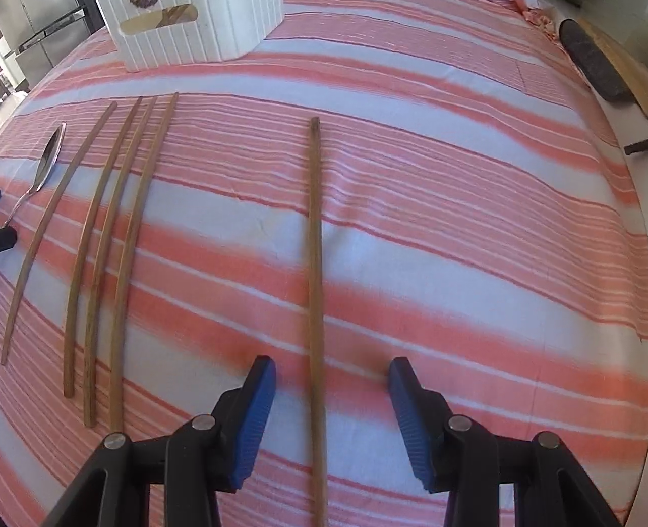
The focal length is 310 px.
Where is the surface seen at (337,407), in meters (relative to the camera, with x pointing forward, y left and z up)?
(0.115, -0.005, -0.058)

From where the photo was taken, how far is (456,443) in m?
0.07

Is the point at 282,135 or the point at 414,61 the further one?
the point at 414,61

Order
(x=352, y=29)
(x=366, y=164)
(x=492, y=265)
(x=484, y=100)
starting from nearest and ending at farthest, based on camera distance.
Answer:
(x=492, y=265) < (x=366, y=164) < (x=484, y=100) < (x=352, y=29)

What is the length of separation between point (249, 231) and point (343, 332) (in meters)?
0.07

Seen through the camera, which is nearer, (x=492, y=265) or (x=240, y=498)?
(x=240, y=498)

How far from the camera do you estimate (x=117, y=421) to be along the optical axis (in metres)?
0.11

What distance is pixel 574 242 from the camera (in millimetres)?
143

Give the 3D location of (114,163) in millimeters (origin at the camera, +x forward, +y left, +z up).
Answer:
(175, 148, 73)

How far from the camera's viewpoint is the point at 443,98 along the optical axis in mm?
193

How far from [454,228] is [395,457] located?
11.2cm

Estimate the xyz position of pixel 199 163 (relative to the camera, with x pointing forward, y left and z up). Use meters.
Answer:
(0.171, 0.075, 0.061)

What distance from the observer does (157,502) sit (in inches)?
3.69

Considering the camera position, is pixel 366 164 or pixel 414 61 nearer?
pixel 366 164

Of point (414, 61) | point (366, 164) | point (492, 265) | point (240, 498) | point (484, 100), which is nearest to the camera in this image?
point (240, 498)

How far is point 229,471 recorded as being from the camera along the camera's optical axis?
61 millimetres

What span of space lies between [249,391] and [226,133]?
15.9 cm

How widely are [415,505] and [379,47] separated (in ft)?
1.05

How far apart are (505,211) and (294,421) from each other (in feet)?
0.50

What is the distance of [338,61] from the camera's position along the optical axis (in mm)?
215

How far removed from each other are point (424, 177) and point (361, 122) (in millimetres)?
56

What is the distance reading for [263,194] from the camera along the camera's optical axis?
0.521 feet

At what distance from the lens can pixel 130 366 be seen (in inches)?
4.76
